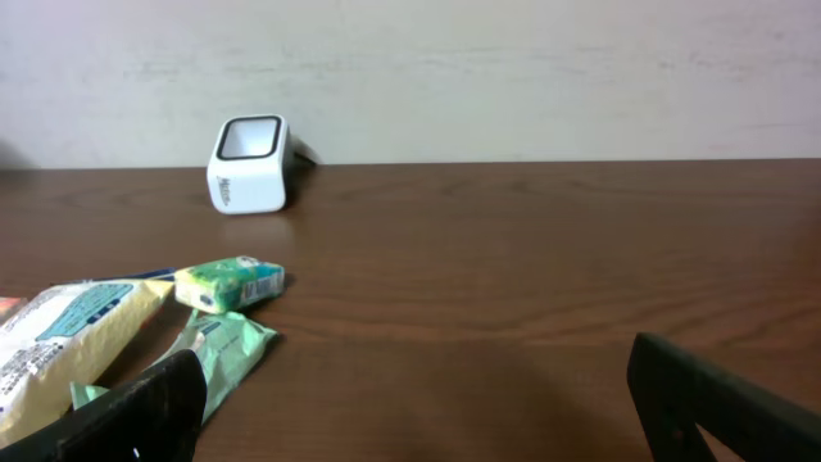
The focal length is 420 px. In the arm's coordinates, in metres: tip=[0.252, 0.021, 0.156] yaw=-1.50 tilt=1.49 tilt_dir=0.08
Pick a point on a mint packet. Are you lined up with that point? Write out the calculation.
Mint packet: pixel (226, 339)
Spot straight below the gripper: below the picture
Gap right in the picture ≈ -0.132 m
Gap up in the picture ≈ 0.147 m
Picture right, in the arm's axes = (cos(yaw), sin(yaw)) = (cos(-1.50), sin(-1.50)) = (0.071, -0.997)
Picture up, in the arm's axes = (-sin(yaw), cos(yaw)) = (0.997, 0.071)
Move = gap right × picture right + gap up × picture up = -0.132 × (0.071, -0.997) + 0.147 × (0.997, 0.071) = (0.137, 0.142) m
Target = tip + move = (0.252, 0.021) + (0.137, 0.142) = (0.389, 0.163) m
Distance to move = √(0.137² + 0.142²) = 0.197 m
Lined up (within 0.02 m)? 0.197 ≥ 0.02, so no
